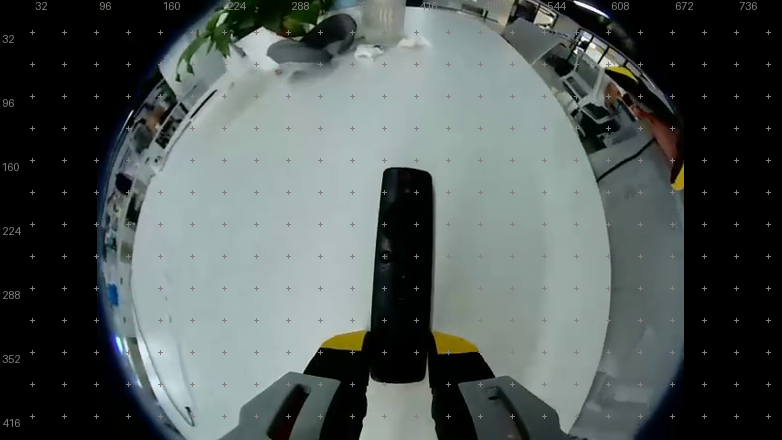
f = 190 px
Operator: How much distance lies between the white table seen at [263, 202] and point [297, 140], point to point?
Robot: roughly 72 mm
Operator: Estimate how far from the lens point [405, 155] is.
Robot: roughly 156 mm
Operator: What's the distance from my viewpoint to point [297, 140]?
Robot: roughly 161 mm
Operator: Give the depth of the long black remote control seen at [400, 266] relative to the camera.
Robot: roughly 120 mm
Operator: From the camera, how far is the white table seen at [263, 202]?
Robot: roughly 144 mm
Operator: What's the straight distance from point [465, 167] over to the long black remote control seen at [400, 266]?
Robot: roughly 104 mm
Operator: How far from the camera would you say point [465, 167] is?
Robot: roughly 155 mm
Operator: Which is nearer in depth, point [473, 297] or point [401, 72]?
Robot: point [473, 297]
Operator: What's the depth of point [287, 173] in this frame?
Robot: roughly 151 mm
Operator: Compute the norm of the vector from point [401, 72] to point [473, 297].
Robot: roughly 284 mm
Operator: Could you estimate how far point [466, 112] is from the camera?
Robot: roughly 175 mm
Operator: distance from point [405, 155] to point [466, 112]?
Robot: roughly 100 mm
